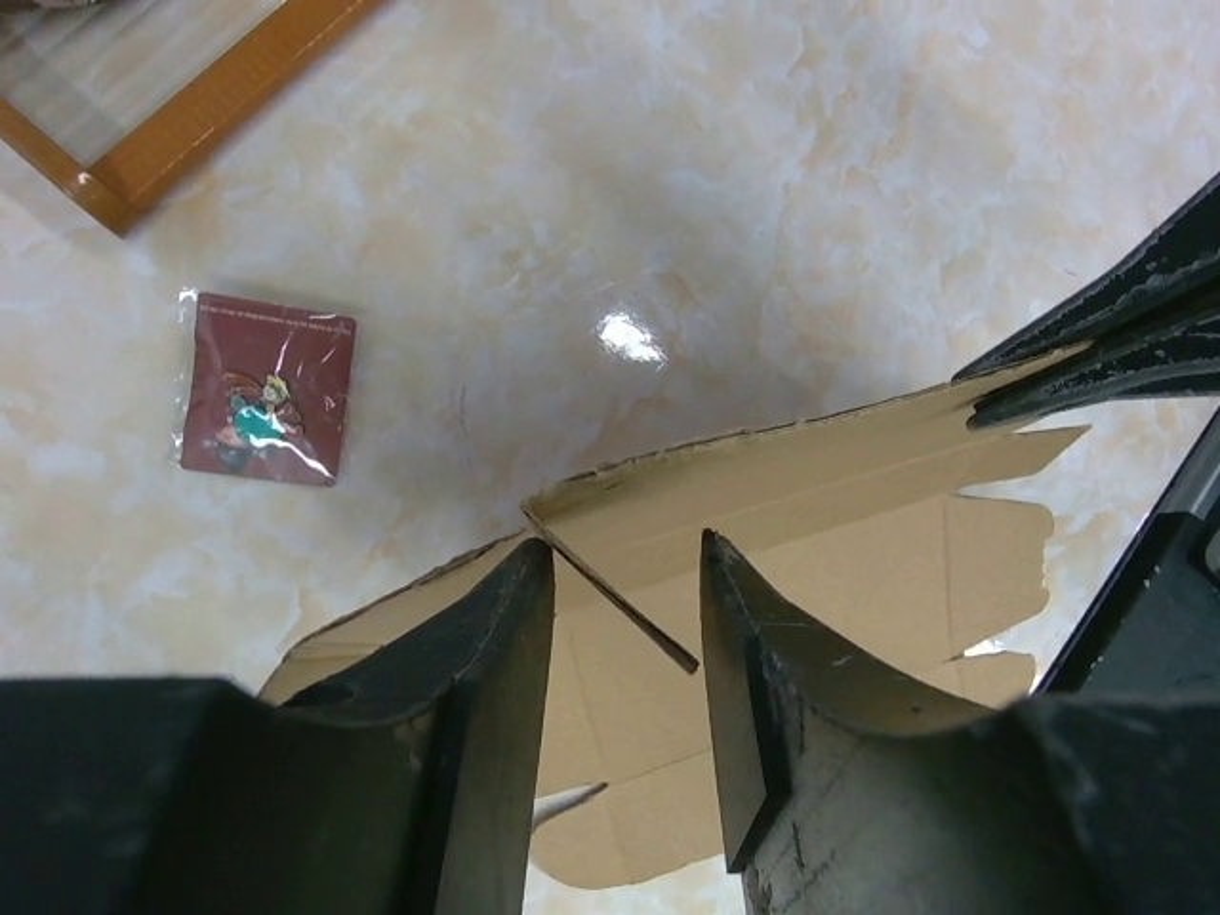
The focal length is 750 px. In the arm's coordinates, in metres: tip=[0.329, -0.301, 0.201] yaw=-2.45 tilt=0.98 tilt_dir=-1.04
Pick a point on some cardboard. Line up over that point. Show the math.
Cardboard: pixel (841, 506)
Where the gripper would land: (535, 538)
Gap right in the image ~ 0.136 m
Gap up in the image ~ 0.013 m
Image right, in the arm's axes = (cos(yaw), sin(yaw)) = (cos(-2.45), sin(-2.45)) = (-0.770, -0.638)
Image up, in the arm's axes = (-sin(yaw), cos(yaw)) = (0.638, -0.770)
Move = gap right * image right + gap up * image up = 0.136 * (-0.770, -0.638) + 0.013 * (0.638, -0.770) = (-0.096, -0.097) m
New position = tip + move = (0.329, -0.301) + (-0.096, -0.097) = (0.233, -0.398) m
Distance to move = sqrt((-0.096)**2 + (-0.097)**2) = 0.136 m
Already lined up (within 0.02 m)? 0.136 >= 0.02, so no
